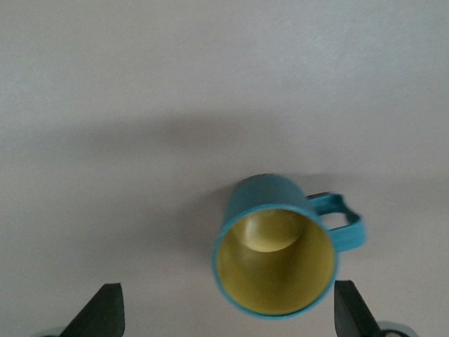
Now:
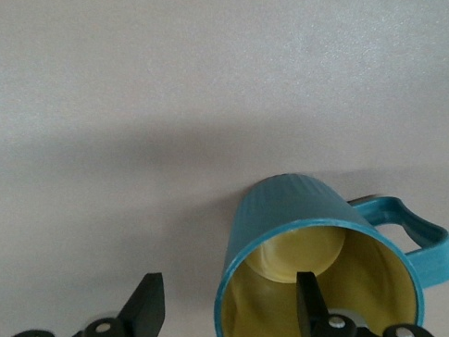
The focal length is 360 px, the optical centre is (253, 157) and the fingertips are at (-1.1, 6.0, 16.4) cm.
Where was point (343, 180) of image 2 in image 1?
[308, 179]
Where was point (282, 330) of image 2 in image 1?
[257, 280]
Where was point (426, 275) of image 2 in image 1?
[342, 243]
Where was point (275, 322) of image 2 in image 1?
[255, 277]
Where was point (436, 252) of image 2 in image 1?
[353, 228]
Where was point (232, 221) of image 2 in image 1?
[226, 206]
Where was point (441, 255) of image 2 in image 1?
[356, 230]
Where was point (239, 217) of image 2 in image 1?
[230, 202]
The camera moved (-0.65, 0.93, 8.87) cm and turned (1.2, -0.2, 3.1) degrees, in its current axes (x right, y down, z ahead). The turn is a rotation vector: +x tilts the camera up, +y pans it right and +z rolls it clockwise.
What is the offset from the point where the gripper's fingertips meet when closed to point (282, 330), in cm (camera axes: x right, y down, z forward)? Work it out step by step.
In image 1: (257, 280)
Lens distortion: small
Corrected for the turn = (257, 280) rotated by (-1.2, 0.2, -3.1) degrees = (265, 288)
Parallax in y = 288 − 330 = -42 px
Pixels from centre = 288 − 157 = 131 px
Depth = (focal length × move down − pixels from centre × move ahead) / parallax = (360 × 0.93 − 131 × 8.87) / (-42) = (334.8 − 1161.97) / (-42) = -827.17 / (-42) = 19.7 cm
Right of the camera = (x − centre x) × depth / focal length = (282 − 253) × 19.7 / 360 = 1.6 cm
Down from the camera = (y − centre y) × depth / focal length = (330 − 157) × 19.7 / 360 = 9.5 cm
From the fingertips = (right, down, depth) − fingertips = (1.6, 9.5, 19.7) − (-1.1, 6.0, 16.4) = (2.7, 3.5, 3.3) cm
If I closed now, would that point be between the fingertips? no
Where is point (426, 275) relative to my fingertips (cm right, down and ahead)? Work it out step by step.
In image 1: (342, 243)
Lens distortion: small
Corrected for the turn = (342, 243) rotated by (-1.2, 0.2, -3.1) degrees = (349, 246)
Parallax in x = 349 − 426 = -77 px
Pixels from centre = 349 − 253 = 96 px
Depth = (focal length × move right − pixels from centre × move ahead) / parallax = (360 × (-0.65) − 96 × 8.87) / (-77) = (-234 − 851.52) / (-77) = -1085.52 / (-77) = 14.1 cm
Right of the camera = (x − centre x) × depth / focal length = (426 − 253) × 14.1 / 360 = 6.8 cm
Down from the camera = (y − centre y) × depth / focal length = (275 − 157) × 14.1 / 360 = 4.6 cm
From the fingertips = (right, down, depth) − fingertips = (6.8, 4.6, 14.1) − (-1.1, 6.0, 16.4) = (7.9, -1.4, -2.3) cm
If I closed now, would that point be between the fingertips? no
